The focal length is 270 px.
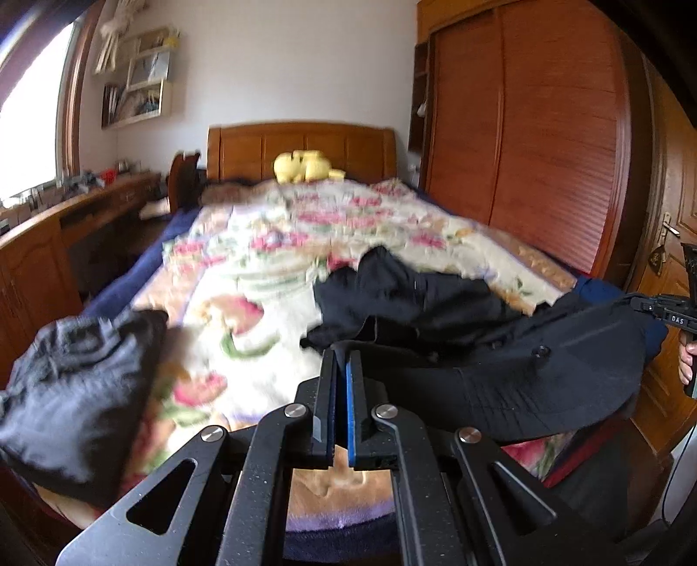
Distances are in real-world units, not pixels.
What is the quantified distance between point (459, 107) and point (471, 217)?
0.686 meters

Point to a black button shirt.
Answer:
(501, 348)

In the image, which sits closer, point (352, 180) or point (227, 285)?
point (227, 285)

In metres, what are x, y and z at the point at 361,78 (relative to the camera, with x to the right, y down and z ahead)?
(0.152, -1.639, 1.572)

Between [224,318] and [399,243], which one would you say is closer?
[224,318]

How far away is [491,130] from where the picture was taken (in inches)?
40.14

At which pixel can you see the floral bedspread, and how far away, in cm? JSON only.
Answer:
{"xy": [262, 244], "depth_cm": 79.3}

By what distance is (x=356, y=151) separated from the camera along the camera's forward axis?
179.5 centimetres

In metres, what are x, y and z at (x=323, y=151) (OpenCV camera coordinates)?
(-0.128, -1.010, 1.736)

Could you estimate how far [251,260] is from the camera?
0.695 m

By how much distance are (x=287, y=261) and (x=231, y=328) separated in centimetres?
29.2

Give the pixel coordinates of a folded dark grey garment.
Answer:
(83, 392)

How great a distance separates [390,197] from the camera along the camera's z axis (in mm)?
1472

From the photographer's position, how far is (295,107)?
1606 mm

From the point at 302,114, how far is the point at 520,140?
4.845ft

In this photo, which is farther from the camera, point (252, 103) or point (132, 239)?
point (252, 103)

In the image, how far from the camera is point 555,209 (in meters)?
0.782

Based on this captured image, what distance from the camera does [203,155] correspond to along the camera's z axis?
5.158ft

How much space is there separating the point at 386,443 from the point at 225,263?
0.707 meters

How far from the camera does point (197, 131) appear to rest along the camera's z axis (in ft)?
4.895
